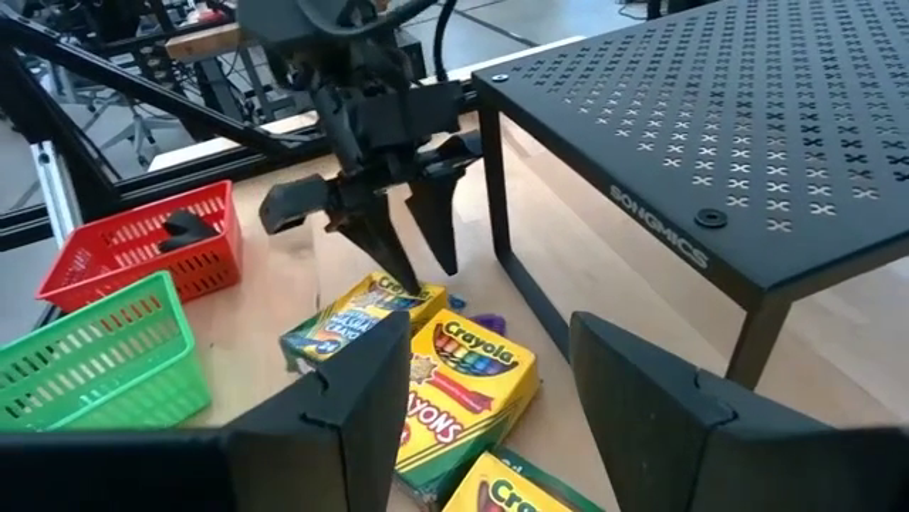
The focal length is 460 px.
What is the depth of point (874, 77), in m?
0.201
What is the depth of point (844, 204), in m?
0.139
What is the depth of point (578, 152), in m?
0.194
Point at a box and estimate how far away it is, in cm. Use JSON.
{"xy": [377, 297], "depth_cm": 33.2}
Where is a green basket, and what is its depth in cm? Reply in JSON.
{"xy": [102, 371], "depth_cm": 35.1}
